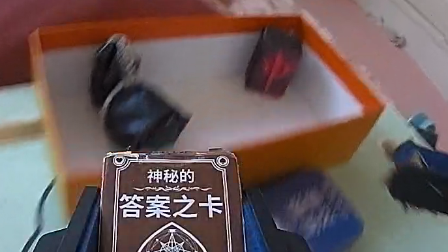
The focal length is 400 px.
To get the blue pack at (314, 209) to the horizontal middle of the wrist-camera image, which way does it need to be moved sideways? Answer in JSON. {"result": "left"}
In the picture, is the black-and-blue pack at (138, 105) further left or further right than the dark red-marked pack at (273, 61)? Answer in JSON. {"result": "left"}
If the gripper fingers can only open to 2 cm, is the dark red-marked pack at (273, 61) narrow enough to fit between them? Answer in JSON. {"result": false}
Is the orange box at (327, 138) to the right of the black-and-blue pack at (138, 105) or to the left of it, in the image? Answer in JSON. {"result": "right"}
